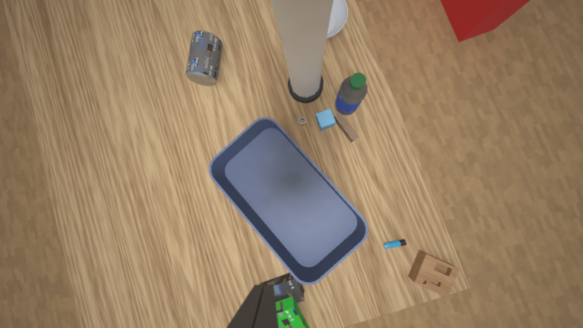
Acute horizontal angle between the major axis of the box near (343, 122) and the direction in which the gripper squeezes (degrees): 55
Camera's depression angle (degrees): 84
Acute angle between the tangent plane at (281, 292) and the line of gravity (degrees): 90
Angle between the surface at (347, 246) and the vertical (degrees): 1
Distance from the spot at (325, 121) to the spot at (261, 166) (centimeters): 19
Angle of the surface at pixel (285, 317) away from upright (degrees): 62
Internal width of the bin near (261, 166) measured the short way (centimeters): 18
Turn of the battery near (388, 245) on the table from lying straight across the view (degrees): 12
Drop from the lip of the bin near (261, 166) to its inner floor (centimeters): 8
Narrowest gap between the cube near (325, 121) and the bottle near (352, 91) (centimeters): 2
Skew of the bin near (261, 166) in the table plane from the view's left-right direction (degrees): 48
